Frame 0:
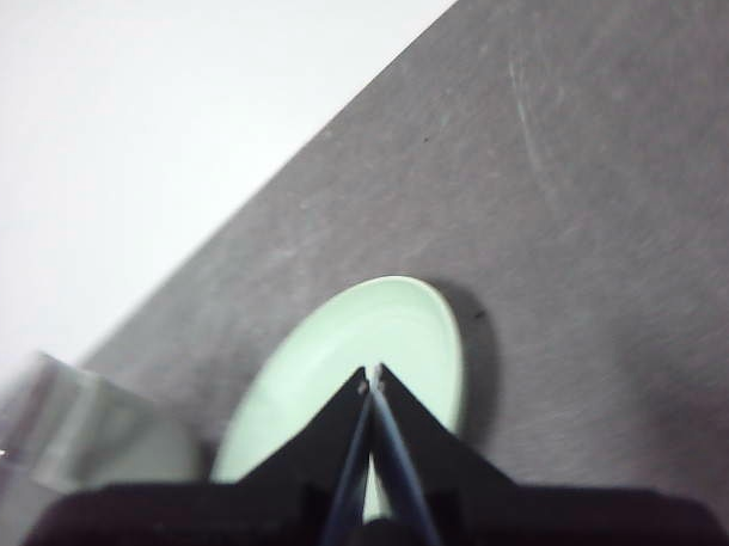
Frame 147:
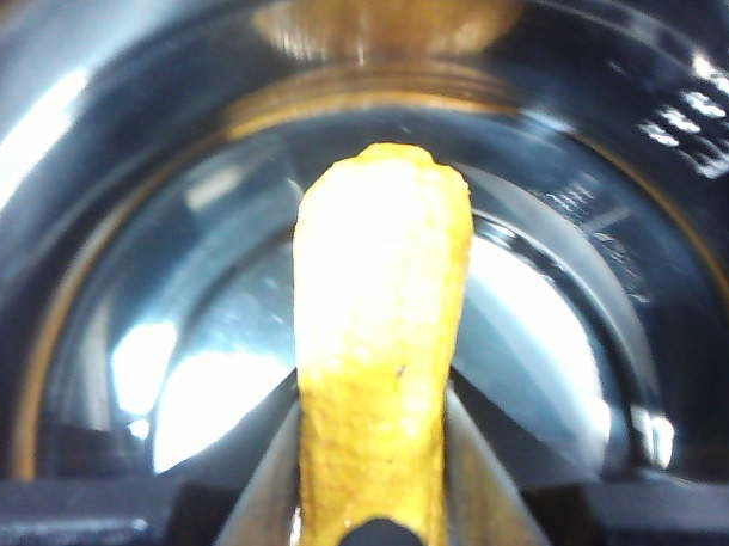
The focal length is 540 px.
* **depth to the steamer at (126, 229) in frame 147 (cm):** 14
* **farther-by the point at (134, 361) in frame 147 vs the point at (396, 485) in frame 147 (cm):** 5
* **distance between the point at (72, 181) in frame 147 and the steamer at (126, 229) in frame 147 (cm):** 2
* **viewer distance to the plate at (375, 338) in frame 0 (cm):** 35
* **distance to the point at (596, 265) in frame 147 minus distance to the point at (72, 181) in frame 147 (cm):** 4
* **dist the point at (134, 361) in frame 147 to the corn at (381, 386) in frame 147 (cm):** 9
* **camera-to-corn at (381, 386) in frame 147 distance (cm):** 11
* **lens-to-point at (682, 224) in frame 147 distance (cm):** 14
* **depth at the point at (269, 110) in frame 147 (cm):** 14
